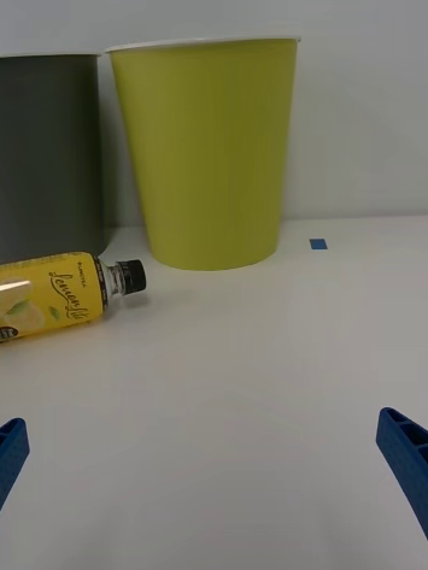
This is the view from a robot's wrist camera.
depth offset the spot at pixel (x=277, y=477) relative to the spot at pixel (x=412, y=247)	-12.2 inches
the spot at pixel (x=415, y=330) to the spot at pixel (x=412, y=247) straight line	8.1 inches
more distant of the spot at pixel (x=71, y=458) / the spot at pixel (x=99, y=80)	the spot at pixel (x=99, y=80)
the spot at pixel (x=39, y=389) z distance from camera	13.5 inches
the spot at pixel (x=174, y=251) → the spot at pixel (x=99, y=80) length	9.8 inches
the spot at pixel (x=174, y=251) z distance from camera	21.2 inches
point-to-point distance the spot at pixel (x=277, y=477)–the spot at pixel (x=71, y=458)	4.8 inches
